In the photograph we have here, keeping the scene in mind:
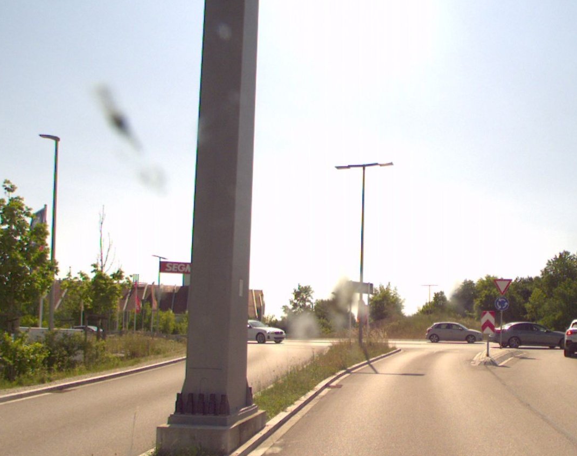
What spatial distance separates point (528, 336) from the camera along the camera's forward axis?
26.2m

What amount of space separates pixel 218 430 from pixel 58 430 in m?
2.85

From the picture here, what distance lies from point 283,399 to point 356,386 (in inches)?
121

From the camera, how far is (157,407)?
872cm

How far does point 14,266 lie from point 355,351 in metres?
10.6

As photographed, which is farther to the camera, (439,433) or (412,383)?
(412,383)

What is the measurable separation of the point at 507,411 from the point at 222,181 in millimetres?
5445

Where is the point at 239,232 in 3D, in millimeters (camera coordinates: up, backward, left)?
(-83, -6625, 545)

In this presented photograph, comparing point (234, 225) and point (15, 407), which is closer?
point (234, 225)

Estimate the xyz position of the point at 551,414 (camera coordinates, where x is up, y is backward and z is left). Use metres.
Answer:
(-2.77, -7.18, -4.03)

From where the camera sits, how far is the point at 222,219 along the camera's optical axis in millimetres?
6421

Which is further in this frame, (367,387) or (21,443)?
(367,387)

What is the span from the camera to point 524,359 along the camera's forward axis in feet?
56.9

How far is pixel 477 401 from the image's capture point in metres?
8.45

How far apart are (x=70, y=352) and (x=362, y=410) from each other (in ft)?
40.0

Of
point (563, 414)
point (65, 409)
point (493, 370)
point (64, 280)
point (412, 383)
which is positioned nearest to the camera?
point (563, 414)

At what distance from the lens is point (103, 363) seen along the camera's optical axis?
56.1ft

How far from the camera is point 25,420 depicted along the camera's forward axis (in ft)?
25.6

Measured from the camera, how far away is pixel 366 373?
532 inches

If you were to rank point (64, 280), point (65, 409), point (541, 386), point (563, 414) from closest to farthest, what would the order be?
point (563, 414) → point (65, 409) → point (541, 386) → point (64, 280)

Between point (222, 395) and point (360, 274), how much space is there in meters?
16.7

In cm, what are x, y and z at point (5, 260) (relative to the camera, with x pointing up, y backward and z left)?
(-99, -1570, 756)

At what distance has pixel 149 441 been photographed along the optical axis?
21.0ft
